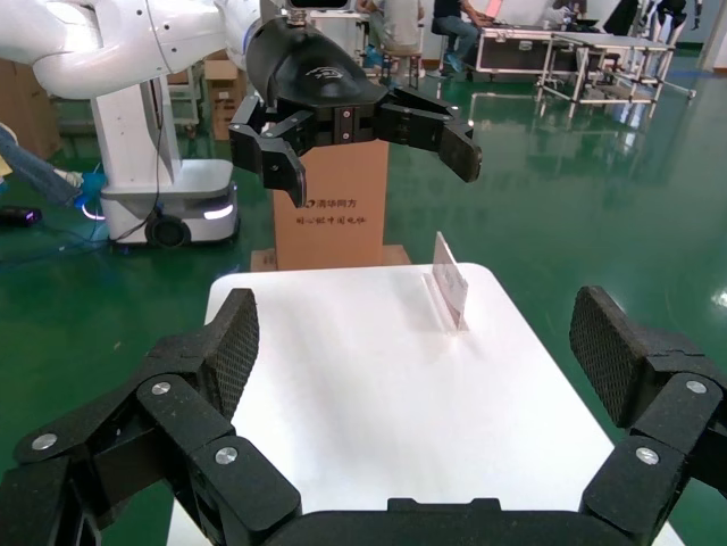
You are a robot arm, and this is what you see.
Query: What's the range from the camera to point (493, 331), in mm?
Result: 822
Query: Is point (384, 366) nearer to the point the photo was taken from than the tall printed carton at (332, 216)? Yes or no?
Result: Yes
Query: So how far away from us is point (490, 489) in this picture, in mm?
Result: 578
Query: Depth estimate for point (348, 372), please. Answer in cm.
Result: 74.0
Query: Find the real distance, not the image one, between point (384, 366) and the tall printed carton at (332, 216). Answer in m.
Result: 1.145
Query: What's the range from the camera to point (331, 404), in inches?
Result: 27.0
